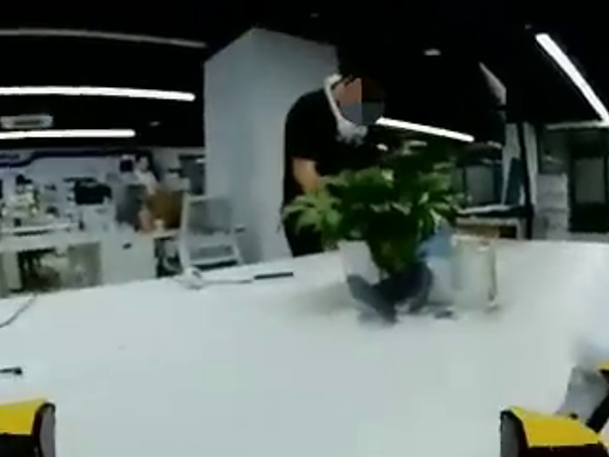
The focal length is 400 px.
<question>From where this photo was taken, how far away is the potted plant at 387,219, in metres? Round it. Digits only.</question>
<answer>0.78</answer>
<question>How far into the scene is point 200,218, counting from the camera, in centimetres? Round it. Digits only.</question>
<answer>275</answer>
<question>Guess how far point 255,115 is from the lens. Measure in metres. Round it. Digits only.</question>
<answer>3.21</answer>
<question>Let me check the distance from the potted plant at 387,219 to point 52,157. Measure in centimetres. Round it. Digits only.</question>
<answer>517</answer>
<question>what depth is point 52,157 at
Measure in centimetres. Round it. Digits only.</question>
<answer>450</answer>
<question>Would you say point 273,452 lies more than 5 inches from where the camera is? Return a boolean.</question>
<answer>True</answer>
